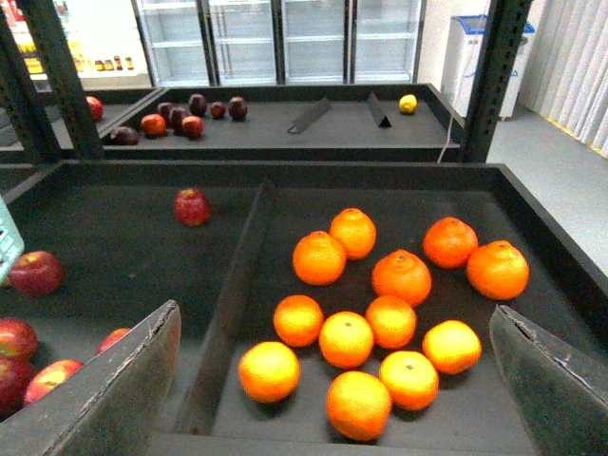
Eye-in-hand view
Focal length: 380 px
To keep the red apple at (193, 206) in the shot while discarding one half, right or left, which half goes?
right
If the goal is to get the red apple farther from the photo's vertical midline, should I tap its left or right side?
right
